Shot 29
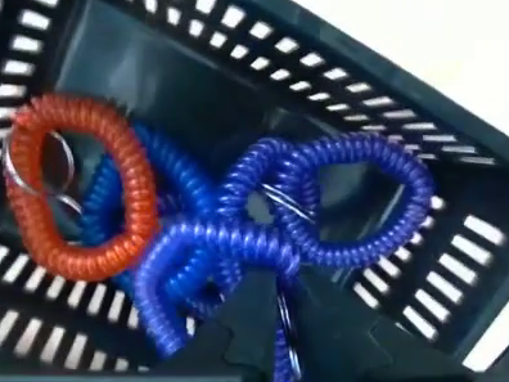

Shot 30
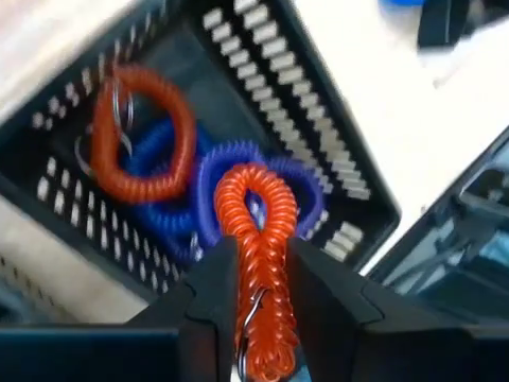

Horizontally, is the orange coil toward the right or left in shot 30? Left.
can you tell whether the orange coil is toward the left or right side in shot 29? Left.
